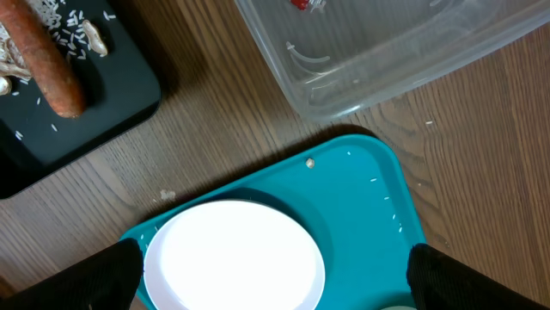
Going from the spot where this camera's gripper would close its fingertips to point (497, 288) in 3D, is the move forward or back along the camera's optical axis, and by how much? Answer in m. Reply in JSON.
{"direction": "back", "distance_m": 0.032}

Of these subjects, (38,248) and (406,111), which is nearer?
(406,111)

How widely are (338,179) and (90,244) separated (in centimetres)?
27.1

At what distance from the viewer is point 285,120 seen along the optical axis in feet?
0.852

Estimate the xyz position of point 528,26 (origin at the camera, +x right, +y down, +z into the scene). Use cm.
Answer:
(21.3, -11.0, 23.5)

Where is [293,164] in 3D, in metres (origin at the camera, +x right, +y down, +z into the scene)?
(0.017, 0.009, 0.269)

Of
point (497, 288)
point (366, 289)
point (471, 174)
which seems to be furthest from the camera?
point (366, 289)

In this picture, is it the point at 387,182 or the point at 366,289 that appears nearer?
the point at 387,182

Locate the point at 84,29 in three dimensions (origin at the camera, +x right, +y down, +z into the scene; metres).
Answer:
(-0.155, -0.102, 0.223)

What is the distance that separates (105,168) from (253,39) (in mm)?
186

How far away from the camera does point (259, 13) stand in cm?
22.7

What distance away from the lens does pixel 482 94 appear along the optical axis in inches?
10.14

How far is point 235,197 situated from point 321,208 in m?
0.088

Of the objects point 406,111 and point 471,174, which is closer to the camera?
point 406,111

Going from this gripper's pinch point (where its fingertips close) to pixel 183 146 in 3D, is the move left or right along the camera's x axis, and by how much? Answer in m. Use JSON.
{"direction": "left", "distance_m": 0.087}

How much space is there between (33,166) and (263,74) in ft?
0.767

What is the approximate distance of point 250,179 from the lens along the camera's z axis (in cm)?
27.2

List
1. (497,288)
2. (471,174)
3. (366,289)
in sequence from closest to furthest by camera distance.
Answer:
(497,288), (471,174), (366,289)

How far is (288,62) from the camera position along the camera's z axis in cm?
23.9

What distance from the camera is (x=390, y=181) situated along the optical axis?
0.273 meters

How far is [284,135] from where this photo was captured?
26.4 cm

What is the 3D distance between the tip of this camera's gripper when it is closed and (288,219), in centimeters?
17.8

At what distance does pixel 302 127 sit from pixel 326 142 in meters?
0.028

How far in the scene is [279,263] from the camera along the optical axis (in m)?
0.302

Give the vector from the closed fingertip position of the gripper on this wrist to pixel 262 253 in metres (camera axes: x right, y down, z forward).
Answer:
(-0.014, 0.070, 0.202)

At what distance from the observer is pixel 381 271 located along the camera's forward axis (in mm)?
316

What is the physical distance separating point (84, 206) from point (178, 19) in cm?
20.6
